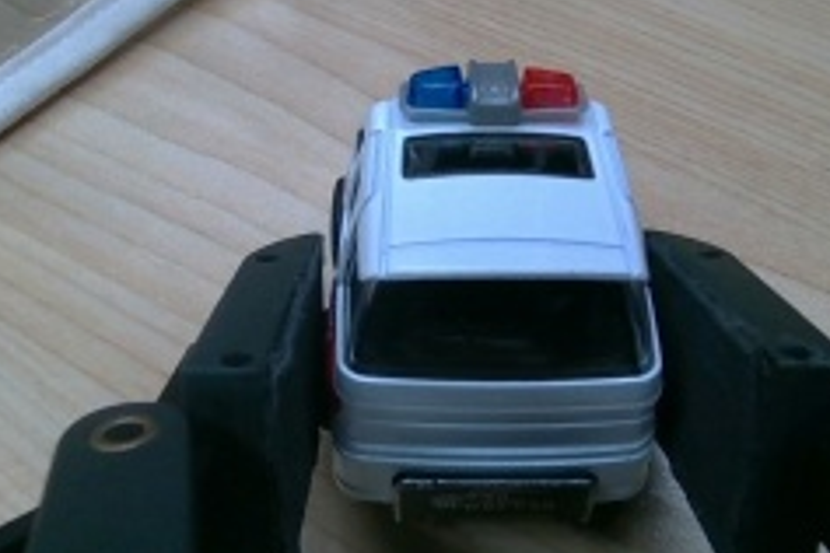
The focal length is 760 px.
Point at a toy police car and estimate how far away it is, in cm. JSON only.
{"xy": [495, 334], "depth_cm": 7.9}
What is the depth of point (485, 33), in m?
0.161
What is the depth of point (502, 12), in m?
0.164
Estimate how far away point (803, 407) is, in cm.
6.6
